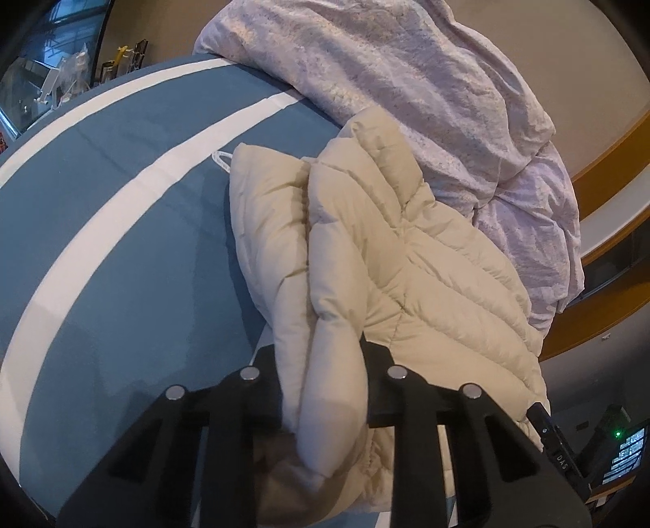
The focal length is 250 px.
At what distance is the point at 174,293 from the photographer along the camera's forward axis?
0.124m

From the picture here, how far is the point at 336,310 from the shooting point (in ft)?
0.292

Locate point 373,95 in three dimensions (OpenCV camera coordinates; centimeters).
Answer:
(7.8, -26.8, 32.2)

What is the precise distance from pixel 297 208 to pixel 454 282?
15.7 cm

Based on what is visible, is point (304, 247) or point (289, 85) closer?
point (304, 247)

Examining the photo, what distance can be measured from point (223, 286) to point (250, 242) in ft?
0.133

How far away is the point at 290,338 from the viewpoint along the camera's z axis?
88 mm

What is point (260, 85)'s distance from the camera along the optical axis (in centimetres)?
28.8

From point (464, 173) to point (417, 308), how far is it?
0.336 m

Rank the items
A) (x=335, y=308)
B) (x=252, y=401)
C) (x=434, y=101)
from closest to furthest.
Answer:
1. (x=252, y=401)
2. (x=335, y=308)
3. (x=434, y=101)

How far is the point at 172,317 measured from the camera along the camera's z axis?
117 millimetres

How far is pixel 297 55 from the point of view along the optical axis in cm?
27.3

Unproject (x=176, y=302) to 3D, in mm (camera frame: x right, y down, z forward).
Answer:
(-83, 21, 122)

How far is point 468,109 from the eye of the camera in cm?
30.8

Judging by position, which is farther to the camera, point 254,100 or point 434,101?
point 434,101

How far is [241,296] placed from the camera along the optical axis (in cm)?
14.8

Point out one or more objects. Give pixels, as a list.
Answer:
- cream puffer jacket (366, 264)

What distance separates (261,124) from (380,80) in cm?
21.0
